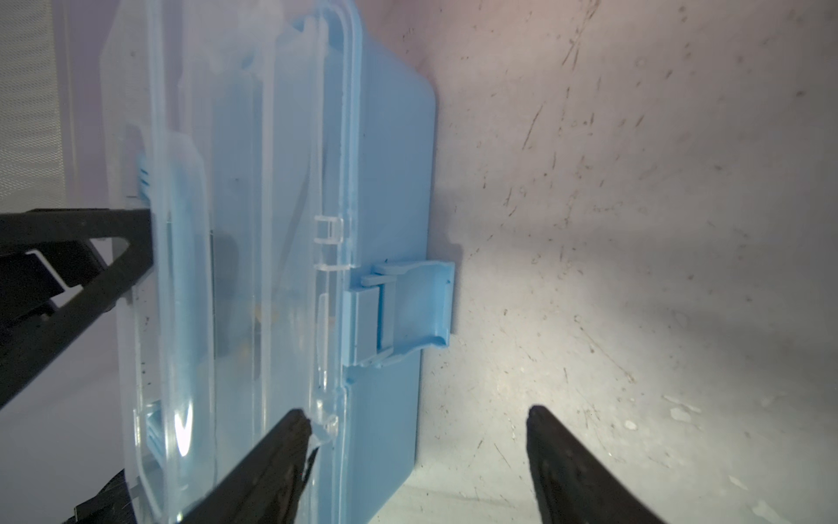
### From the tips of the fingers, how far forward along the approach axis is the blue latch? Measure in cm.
6.0 centimetres

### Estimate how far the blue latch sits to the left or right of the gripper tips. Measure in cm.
Left: 1.0 centimetres

